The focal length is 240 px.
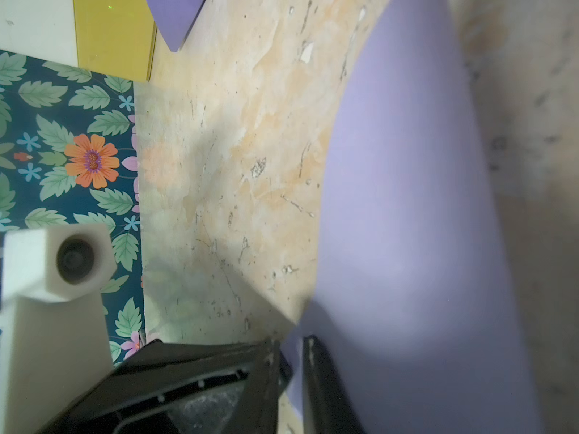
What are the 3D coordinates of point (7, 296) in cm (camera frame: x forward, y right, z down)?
(8.5, -10.1, 2.6)

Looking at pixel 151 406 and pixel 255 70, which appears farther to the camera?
pixel 255 70

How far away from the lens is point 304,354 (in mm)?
85

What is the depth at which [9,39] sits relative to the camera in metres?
0.244

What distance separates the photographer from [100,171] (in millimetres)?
509

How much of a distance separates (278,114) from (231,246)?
0.081 metres

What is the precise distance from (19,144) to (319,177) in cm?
62.7

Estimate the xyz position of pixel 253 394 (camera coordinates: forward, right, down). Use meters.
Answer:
(0.066, -0.010, 0.044)

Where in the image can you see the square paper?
(414,187)

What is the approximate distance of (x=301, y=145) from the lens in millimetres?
99

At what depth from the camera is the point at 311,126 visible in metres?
0.094

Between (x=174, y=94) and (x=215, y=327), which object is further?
(x=174, y=94)

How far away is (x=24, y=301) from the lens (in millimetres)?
88

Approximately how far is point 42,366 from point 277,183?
0.382 feet

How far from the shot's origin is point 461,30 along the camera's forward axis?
0.184 feet

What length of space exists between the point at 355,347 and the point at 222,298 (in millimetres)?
112

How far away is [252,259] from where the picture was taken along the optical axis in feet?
0.437

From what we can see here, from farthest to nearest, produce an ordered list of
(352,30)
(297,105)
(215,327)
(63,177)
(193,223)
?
1. (63,177)
2. (193,223)
3. (215,327)
4. (297,105)
5. (352,30)
